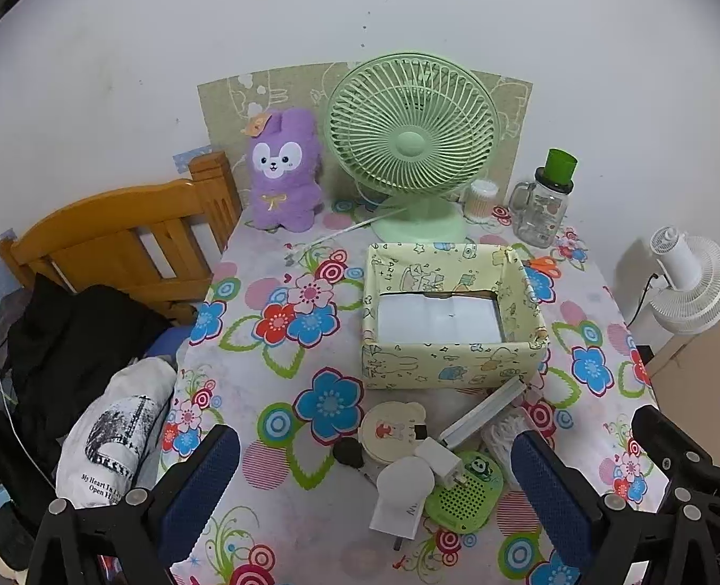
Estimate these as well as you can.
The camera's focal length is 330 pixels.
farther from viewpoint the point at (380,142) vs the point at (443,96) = point at (380,142)
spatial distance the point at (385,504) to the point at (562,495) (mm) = 243
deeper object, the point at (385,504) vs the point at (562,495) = point at (385,504)
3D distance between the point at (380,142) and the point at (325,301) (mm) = 232
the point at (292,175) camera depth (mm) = 516
